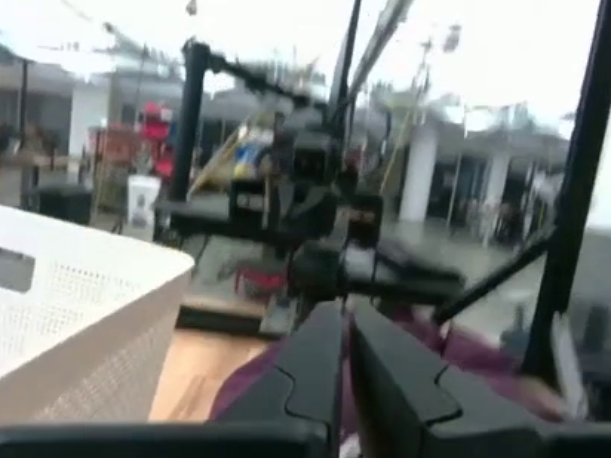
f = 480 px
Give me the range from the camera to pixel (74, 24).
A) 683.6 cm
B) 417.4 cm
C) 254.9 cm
B

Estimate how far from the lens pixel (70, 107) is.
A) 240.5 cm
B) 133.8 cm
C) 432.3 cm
C

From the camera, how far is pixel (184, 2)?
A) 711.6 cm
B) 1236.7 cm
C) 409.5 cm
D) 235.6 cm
C

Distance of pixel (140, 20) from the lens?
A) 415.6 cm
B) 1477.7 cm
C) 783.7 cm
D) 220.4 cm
A

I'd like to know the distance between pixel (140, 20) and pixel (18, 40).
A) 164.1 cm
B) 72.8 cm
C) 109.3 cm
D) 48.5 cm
C

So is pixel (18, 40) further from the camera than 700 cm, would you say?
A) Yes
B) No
B

